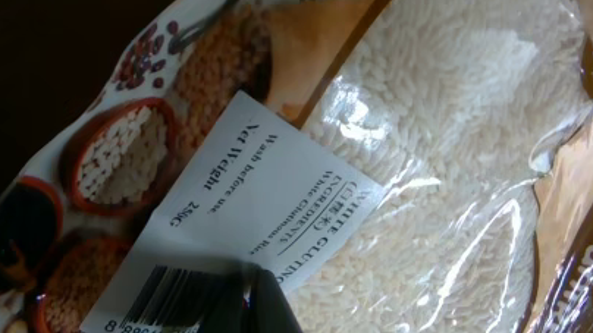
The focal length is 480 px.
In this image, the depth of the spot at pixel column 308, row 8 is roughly 8.1 centimetres.
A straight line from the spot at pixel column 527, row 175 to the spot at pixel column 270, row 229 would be 8.5 centimetres long.
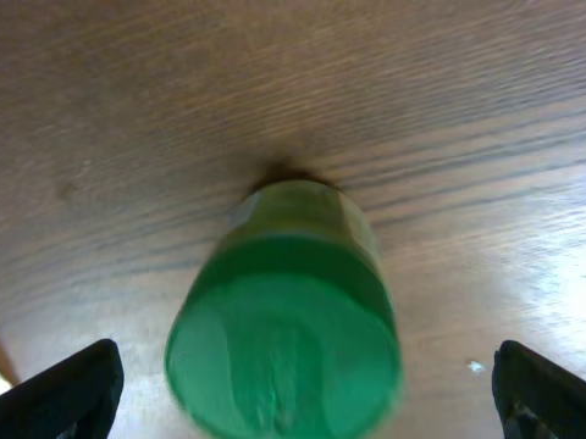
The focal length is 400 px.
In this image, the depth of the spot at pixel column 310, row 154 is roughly 16.7 centimetres.
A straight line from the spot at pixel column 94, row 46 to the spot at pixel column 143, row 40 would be 2.0 centimetres long.
